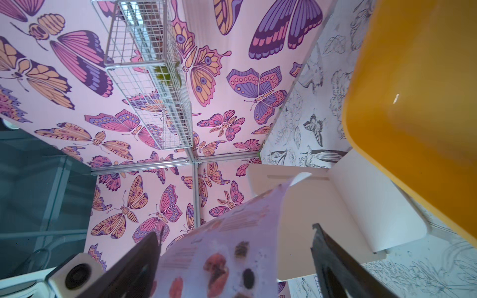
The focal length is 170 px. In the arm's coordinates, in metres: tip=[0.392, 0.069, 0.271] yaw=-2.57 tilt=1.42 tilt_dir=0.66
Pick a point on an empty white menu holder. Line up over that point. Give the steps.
Empty white menu holder: pixel (335, 206)
Going straight down, the gripper lands: right of the image
Offset right in the image ≈ -0.132 m
Offset up in the image ≈ -0.164 m
Image right, in the arm's axes = (cos(yaw), sin(yaw)) = (cos(-2.57), sin(-2.57)) = (-0.841, -0.541)
Image up, in the arm's axes = (-sin(yaw), cos(yaw)) = (0.541, -0.841)
Move = offset right × image right + offset up × image up = -0.132 × (-0.841, -0.541) + (-0.164) × (0.541, -0.841) = (0.022, 0.209) m
Target = tip + move = (0.392, 0.069) + (0.022, 0.209) = (0.414, 0.278) m
Length of the move = √(0.022² + 0.209²) = 0.210 m
Lined up to begin with (within 0.02 m)? 0.210 ≥ 0.02, so no
